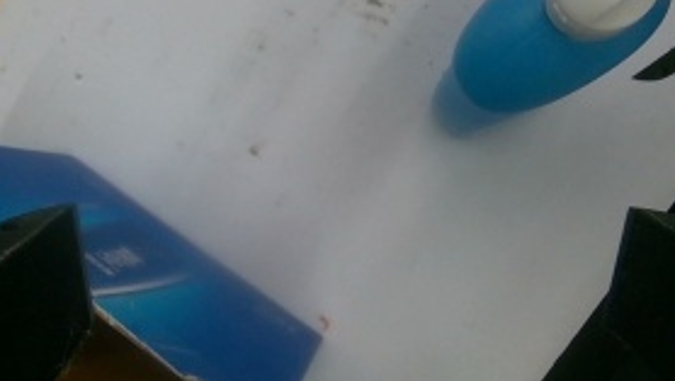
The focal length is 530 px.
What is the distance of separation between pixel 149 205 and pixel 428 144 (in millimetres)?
215

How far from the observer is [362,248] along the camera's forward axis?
1.255 ft

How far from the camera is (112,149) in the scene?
0.401 m

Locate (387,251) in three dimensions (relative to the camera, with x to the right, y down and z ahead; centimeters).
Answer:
(3.5, 4.4, 38.1)

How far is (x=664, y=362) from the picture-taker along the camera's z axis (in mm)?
85

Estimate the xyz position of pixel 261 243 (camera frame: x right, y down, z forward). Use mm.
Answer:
(-58, 40, 391)

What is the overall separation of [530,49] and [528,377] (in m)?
0.250

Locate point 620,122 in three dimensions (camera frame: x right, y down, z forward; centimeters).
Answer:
(18.5, -4.5, 36.3)

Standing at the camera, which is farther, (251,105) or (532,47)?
(251,105)

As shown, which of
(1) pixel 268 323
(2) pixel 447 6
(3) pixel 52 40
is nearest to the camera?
(1) pixel 268 323

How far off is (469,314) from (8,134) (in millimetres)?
387

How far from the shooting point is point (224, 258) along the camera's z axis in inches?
15.50

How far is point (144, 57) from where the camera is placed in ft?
1.301

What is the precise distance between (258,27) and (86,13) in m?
0.141

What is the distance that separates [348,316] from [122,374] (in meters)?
0.172

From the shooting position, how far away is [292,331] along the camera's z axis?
0.360m

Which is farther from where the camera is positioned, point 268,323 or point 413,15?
point 413,15

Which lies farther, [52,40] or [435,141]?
[52,40]

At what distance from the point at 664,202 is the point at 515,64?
205 millimetres

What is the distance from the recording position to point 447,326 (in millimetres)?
378

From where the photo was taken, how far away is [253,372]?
269 mm

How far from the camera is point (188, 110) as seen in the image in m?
0.394

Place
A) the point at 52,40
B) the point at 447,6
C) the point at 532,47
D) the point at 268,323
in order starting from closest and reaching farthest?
1. the point at 532,47
2. the point at 268,323
3. the point at 447,6
4. the point at 52,40
